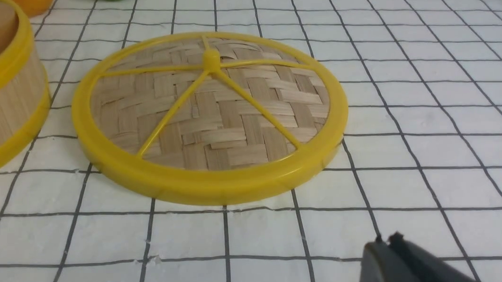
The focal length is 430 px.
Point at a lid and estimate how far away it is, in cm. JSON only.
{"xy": [212, 120], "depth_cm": 30.9}
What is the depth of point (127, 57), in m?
0.39
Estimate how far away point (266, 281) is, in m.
0.25
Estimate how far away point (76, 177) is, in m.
0.31
